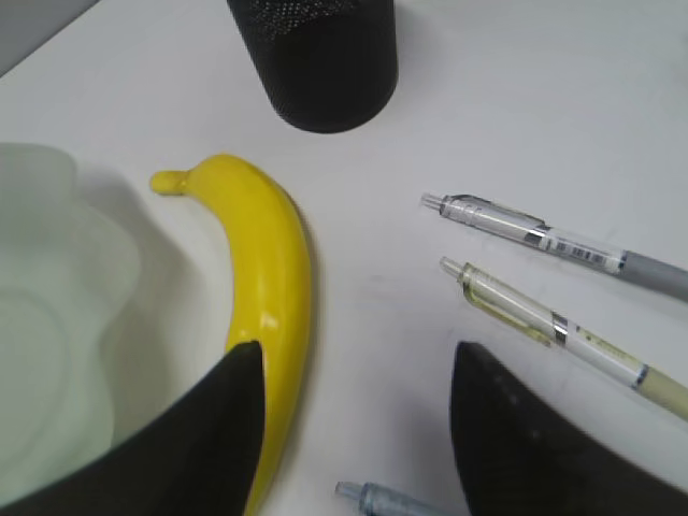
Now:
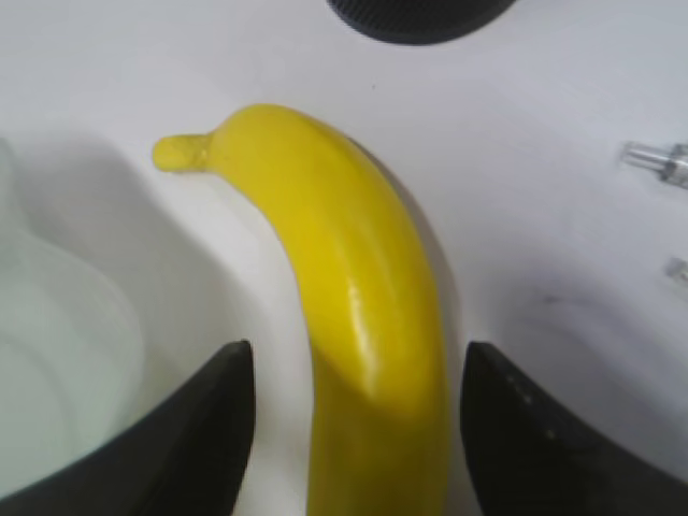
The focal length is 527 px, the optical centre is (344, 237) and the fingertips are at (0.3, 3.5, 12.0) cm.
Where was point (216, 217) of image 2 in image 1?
[186, 223]
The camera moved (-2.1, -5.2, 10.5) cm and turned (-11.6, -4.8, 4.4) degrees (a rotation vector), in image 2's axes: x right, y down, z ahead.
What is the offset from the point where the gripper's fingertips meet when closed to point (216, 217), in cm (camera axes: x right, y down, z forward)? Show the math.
In image 1: (186, 223)
Lens distortion: small
Without the rotation = (186, 223) rotated by (11.6, 4.8, -4.4) degrees = (225, 126)
Parallax in y = 126 - 217 = -91 px
Pixels from centre = 126 - 237 = -111 px
Depth = (focal length * move down - pixels from centre * move ahead) / parallax = (527 * (-5.2) - (-111) * 10.5) / (-91) = (-2740.4 - (-1165.5)) / (-91) = -1574.9 / (-91) = 17.3 cm
Right of the camera = (x - centre x) * depth / focal length = (216 - 344) * 17.3 / 527 = -4.2 cm
Down from the camera = (y - centre y) * depth / focal length = (217 - 237) * 17.3 / 527 = -0.7 cm
Offset = (right, down, depth) - fingertips = (-4.2, -0.7, 17.3) - (0.3, 3.5, 12.0) = (-4.5, -4.2, 5.3) cm
If I closed now, would that point be between the fingertips? no
